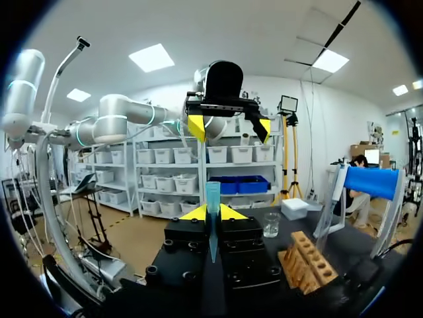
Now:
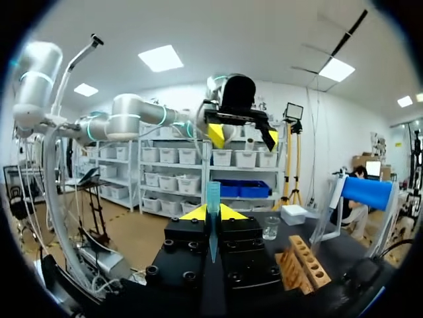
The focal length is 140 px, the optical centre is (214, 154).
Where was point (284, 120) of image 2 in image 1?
[279, 113]
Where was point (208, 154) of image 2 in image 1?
[204, 152]
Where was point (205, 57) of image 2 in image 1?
[196, 55]
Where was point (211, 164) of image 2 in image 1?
[207, 162]
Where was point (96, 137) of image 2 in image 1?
[86, 142]
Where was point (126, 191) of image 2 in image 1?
[124, 196]
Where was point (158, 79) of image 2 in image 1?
[150, 79]
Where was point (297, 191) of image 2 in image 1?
[296, 183]
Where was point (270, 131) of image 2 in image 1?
[261, 120]
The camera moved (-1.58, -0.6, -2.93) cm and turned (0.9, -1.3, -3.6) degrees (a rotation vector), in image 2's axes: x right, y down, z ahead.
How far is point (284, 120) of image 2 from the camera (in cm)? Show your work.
Match in image 1: (279, 113)
Lens distortion: too large to triangulate
Depth ≈ 172.1 cm
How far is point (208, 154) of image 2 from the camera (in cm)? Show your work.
Match in image 1: (204, 152)
Lens distortion: small
Corrected for the turn = (204, 152) rotated by (-0.9, 1.3, 3.6) degrees = (207, 154)
Parallax in x = 207 - 208 = -1 px, too small to triangulate
Depth ≈ 198.0 cm
